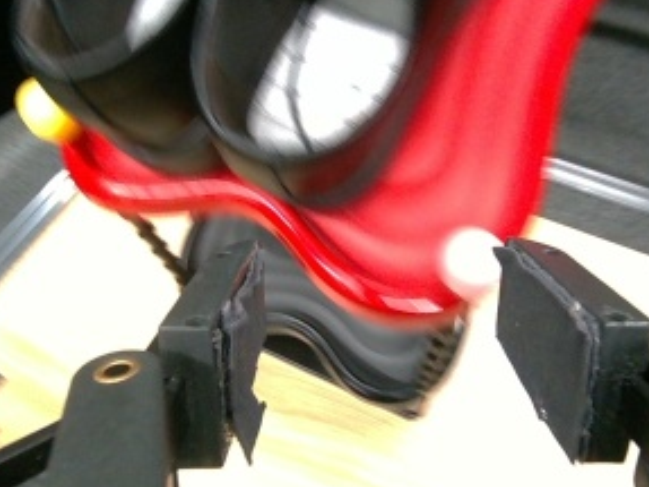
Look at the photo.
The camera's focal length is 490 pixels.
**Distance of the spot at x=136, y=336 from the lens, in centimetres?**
About 57.9 centimetres

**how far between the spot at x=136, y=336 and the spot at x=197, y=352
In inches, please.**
About 21.9 inches

